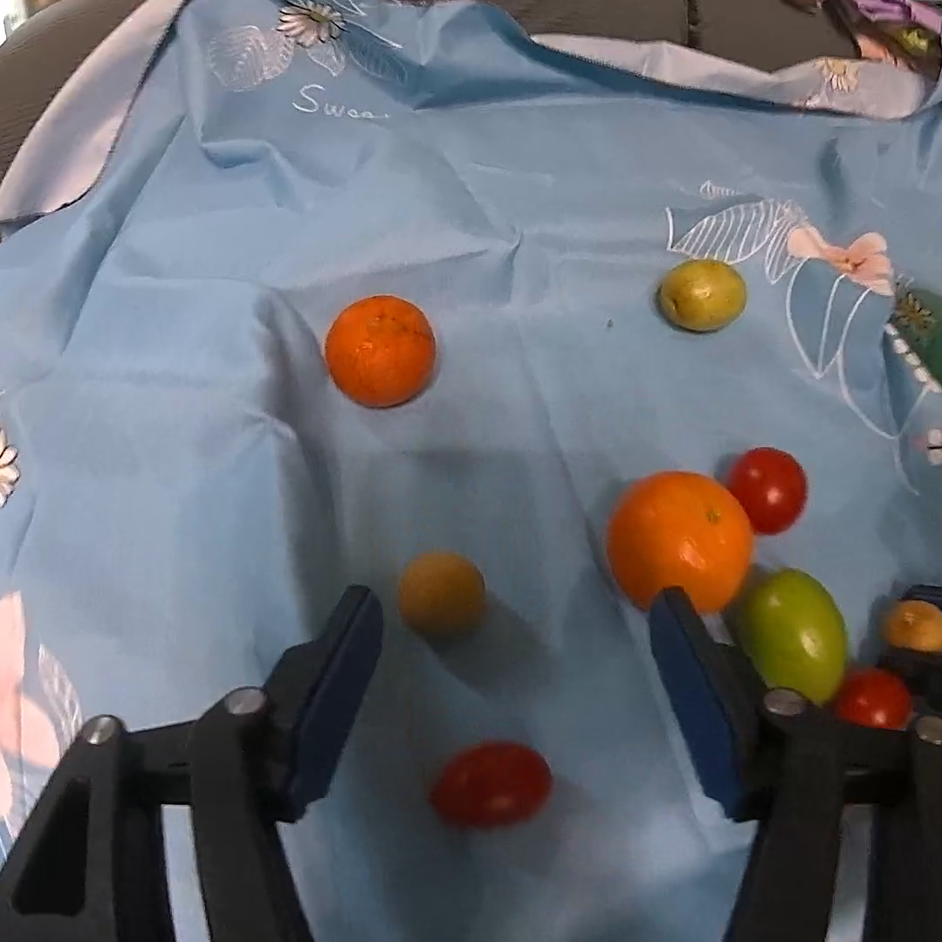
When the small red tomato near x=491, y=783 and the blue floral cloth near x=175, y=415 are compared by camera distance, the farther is the blue floral cloth.
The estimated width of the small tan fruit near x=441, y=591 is 0.025 metres.
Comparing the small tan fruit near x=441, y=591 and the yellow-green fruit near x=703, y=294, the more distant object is the yellow-green fruit.
